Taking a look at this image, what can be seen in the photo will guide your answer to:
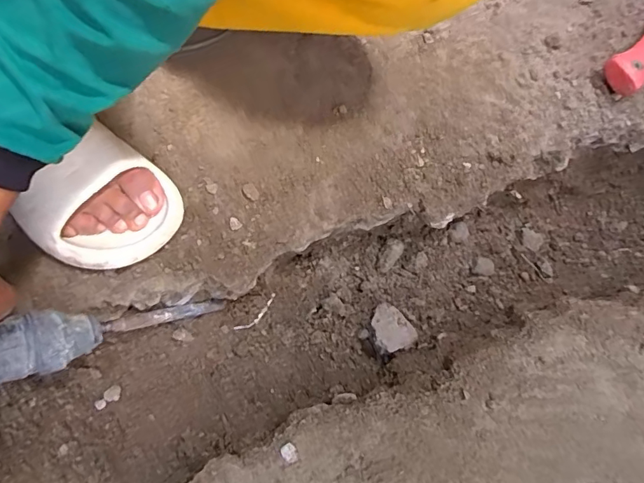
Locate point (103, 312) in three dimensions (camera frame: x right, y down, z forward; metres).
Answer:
(-0.201, 0.065, 0.429)

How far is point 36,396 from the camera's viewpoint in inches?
17.49

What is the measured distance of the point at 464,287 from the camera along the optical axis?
0.53 meters

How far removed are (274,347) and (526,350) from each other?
241mm

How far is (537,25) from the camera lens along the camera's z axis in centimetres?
54.0

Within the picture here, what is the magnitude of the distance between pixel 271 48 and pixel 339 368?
35.6cm

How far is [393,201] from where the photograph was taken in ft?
1.50

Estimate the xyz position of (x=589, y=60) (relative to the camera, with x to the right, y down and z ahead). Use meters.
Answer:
(0.300, -0.203, 0.527)

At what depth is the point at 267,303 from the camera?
0.48 metres

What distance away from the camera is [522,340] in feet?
1.38

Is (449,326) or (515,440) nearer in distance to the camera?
(515,440)

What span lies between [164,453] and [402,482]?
21.9 cm

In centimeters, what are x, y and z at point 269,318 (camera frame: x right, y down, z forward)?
(-5.5, 8.1, 48.8)

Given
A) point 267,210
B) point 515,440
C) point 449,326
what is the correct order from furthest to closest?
point 449,326 > point 267,210 > point 515,440

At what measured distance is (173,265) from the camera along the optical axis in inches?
16.89

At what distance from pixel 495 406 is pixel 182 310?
0.972 ft

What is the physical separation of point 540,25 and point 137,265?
0.51m

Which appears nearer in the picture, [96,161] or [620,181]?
[96,161]

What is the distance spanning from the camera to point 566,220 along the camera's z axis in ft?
1.93

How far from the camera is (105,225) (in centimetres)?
41.1

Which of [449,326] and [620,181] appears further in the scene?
[620,181]

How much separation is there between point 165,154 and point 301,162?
0.446ft

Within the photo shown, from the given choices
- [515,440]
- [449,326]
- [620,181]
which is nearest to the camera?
[515,440]
